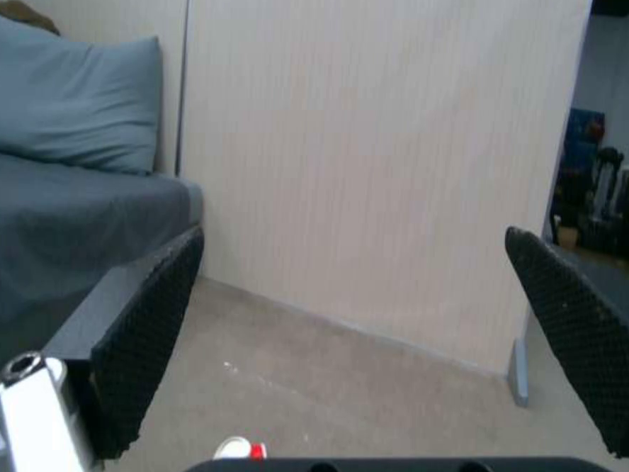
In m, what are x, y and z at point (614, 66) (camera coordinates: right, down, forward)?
(4.490, -1.898, 4.940)

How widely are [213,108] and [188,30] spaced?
0.782 feet

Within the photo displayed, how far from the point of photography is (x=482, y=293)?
3.731ft

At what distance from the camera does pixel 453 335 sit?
118.8cm

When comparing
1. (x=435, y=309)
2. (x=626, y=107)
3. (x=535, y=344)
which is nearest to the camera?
(x=435, y=309)

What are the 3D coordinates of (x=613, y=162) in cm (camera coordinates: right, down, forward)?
(402.2, -73.9, 444.9)

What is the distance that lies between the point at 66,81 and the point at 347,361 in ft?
3.959

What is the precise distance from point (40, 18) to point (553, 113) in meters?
1.901

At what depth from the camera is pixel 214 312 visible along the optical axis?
120.5 centimetres

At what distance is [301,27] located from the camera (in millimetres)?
1187

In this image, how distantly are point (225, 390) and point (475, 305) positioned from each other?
0.825 m

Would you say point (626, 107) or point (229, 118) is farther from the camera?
point (626, 107)

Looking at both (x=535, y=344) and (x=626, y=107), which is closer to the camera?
(x=535, y=344)

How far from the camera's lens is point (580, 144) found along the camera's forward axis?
526.7cm

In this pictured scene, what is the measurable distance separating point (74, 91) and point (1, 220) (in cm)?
66.9

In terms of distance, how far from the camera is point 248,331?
1140mm

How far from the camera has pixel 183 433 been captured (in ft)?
2.363

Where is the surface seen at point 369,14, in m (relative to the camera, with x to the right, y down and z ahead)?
(0.180, -0.542, 1.109)

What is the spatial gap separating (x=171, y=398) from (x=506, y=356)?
103.4 centimetres

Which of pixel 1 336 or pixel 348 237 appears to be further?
pixel 348 237

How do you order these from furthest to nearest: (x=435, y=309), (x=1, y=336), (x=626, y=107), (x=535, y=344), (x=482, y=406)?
(x=626, y=107) → (x=535, y=344) → (x=435, y=309) → (x=482, y=406) → (x=1, y=336)

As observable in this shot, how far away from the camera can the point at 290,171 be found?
50.64 inches

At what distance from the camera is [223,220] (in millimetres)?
1405
